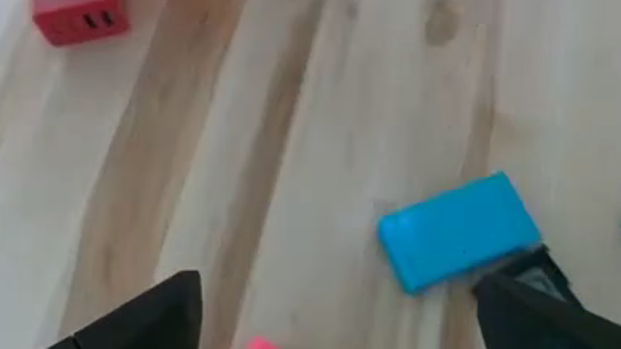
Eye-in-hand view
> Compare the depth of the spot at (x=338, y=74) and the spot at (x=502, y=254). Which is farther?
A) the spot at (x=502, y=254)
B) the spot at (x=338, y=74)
B
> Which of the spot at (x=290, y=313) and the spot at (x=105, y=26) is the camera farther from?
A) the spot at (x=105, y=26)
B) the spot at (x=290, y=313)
A
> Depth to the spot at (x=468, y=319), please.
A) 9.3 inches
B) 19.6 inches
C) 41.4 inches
A
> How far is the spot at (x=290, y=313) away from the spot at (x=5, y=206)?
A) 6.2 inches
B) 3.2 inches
A
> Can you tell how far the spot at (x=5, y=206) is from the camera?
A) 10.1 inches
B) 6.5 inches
A
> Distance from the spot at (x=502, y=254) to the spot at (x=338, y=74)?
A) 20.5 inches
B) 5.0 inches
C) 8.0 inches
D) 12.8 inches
B
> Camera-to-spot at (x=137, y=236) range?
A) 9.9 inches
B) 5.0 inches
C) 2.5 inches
A
